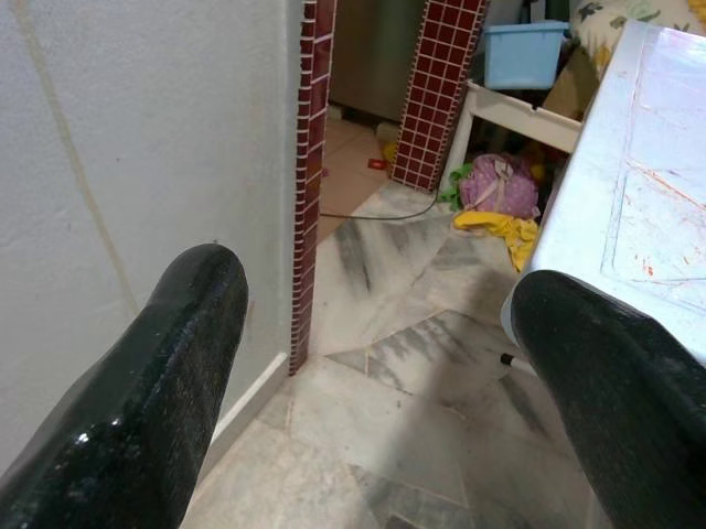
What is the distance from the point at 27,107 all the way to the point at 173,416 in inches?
13.77

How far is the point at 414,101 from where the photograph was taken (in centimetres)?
143.9

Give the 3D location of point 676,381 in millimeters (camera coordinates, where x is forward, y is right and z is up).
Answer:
(62, 44, -16)

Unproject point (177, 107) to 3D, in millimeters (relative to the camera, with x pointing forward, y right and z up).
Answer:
(430, -176, 155)

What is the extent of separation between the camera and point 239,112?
0.516 metres

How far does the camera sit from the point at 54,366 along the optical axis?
42.5 centimetres

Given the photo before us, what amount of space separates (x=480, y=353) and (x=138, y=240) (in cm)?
86.5

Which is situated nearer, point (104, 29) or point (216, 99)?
point (104, 29)

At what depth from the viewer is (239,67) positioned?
0.486 metres

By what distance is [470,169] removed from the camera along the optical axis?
1505 millimetres

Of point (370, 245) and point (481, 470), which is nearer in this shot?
point (481, 470)

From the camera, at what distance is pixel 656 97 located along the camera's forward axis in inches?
17.87

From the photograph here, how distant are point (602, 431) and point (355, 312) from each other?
3.531ft

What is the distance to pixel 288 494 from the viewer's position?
2.670 ft

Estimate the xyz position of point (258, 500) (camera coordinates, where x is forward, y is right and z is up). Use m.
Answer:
(0.800, -0.179, -0.420)

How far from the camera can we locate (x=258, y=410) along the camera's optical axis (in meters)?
0.908

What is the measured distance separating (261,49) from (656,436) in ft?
1.774

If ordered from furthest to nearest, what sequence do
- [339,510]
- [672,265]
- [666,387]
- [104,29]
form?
1. [339,510]
2. [104,29]
3. [672,265]
4. [666,387]

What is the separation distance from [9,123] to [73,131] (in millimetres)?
46

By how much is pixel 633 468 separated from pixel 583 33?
148.1 centimetres

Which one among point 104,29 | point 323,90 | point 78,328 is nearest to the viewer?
point 104,29

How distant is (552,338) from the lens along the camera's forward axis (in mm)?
90

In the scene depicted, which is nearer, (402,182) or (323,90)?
(323,90)
